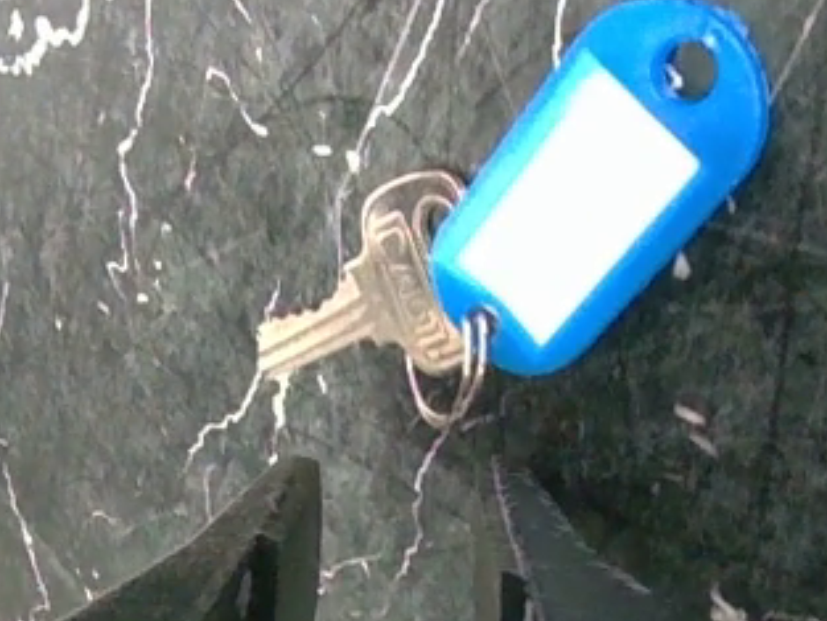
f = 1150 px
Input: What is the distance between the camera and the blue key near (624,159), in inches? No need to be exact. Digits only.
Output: 5
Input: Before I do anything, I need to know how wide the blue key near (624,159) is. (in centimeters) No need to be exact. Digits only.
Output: 2
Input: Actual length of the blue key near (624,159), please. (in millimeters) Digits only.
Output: 43
